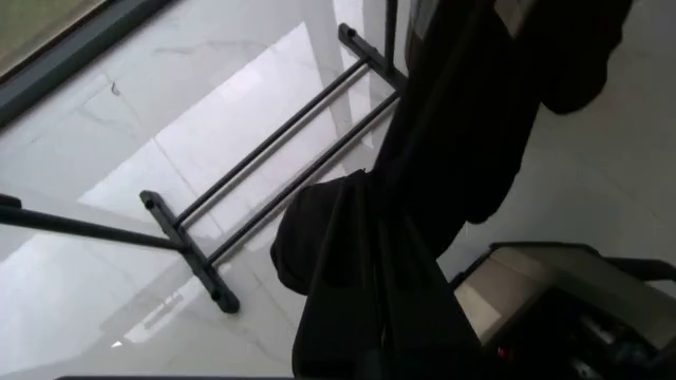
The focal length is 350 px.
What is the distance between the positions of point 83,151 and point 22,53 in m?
0.305

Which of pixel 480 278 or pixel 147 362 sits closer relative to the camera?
pixel 480 278

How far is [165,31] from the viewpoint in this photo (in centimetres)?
107.2

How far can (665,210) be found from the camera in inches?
31.48

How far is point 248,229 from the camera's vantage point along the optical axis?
2.953 ft

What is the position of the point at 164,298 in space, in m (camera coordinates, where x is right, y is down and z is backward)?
(-0.430, 0.273, -0.877)

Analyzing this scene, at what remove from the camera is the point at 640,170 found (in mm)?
829

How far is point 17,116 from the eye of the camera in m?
1.015

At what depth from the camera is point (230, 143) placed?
0.966 meters

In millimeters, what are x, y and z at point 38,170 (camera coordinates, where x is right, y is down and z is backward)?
(-849, -59, -994)

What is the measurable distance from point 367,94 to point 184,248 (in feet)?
2.060

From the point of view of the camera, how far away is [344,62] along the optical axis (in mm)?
984

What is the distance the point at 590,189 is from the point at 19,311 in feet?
4.843

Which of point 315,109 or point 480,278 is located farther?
point 315,109

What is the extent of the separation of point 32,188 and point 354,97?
94.7cm

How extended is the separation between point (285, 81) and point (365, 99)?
9.35 inches

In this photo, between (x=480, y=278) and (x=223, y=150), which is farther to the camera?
(x=223, y=150)

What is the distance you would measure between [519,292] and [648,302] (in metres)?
0.178

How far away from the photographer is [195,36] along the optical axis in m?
1.056

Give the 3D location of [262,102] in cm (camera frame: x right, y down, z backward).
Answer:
(-20.2, -25.0, -98.4)

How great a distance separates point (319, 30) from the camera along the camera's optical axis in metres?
1.015
